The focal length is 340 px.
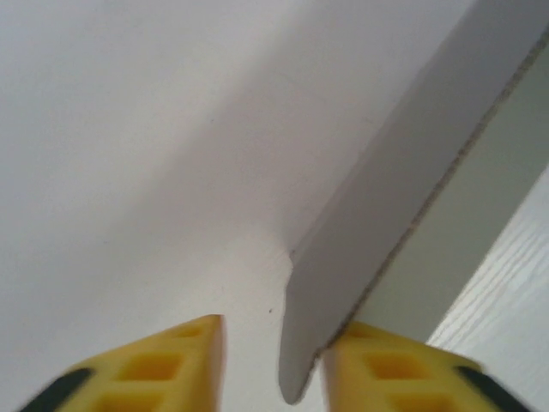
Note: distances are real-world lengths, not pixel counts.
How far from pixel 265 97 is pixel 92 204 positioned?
0.14 m

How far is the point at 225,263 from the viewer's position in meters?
0.22

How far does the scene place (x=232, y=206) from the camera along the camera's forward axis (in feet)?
0.72

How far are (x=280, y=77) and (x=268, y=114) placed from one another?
0.084ft

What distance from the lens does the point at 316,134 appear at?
216 mm

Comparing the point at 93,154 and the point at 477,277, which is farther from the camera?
the point at 93,154

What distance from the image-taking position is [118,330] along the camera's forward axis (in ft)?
0.72

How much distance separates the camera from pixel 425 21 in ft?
0.70

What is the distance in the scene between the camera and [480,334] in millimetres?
202

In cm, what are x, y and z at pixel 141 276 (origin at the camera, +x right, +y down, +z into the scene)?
(-8.6, 4.7, 22.1)

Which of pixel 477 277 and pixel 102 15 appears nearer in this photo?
pixel 477 277

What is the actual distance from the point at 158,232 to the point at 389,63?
0.18 m

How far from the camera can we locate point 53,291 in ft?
0.74

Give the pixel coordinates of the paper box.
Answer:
(412, 197)

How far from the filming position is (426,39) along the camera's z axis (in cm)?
21.4

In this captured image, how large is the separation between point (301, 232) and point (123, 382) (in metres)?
0.16

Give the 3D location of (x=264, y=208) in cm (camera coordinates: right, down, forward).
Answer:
(-0.4, 0.1, 21.6)
